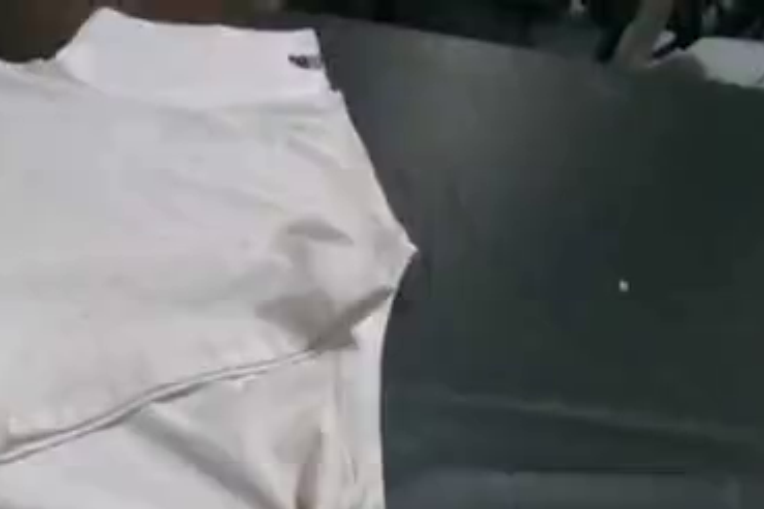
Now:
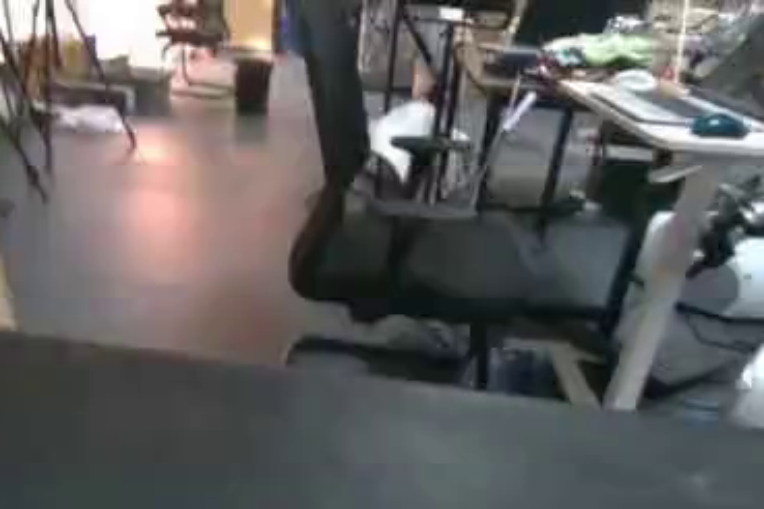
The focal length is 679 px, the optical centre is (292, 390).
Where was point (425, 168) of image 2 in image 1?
out of view
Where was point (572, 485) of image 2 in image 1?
[527, 91]
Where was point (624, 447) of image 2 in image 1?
[568, 77]
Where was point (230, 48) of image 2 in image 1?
out of view
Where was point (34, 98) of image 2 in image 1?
out of view
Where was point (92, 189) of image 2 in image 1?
out of view
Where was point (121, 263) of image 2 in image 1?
hidden
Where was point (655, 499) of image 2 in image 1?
[585, 102]
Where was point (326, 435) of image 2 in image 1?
[346, 53]
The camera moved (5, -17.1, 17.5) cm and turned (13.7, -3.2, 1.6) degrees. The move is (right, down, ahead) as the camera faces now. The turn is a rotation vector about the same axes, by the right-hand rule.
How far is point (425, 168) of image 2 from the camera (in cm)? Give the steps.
Same point in image 1: out of view, so can't triangulate
Depth by eye ≈ 175.8 cm
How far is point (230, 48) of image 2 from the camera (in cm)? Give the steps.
Same point in image 1: out of view, so can't triangulate
Depth by eye ≈ 574.3 cm
